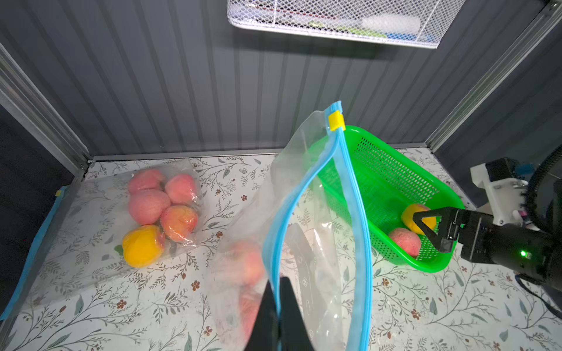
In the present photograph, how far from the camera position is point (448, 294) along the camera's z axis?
45.4cm

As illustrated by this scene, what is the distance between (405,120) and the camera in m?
0.69

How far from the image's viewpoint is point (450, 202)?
50.0 cm

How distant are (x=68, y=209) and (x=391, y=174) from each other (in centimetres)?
83.3

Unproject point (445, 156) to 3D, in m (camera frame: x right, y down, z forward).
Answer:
(0.635, -0.069, 0.761)

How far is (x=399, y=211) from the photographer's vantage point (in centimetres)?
56.1

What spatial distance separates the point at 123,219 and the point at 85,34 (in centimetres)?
34.8

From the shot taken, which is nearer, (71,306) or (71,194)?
(71,306)

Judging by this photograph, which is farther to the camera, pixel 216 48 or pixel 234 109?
pixel 234 109

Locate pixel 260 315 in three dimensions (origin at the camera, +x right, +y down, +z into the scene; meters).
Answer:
(-0.007, 0.047, 0.071)

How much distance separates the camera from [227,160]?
23.53 inches

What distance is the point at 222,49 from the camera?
41.4 centimetres

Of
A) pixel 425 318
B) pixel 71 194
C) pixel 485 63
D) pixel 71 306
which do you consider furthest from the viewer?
pixel 485 63

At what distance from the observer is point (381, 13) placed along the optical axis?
0.33 meters

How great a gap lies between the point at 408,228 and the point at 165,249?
22.16 inches

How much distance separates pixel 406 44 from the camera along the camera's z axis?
1.184ft

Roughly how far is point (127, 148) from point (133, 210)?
0.25m
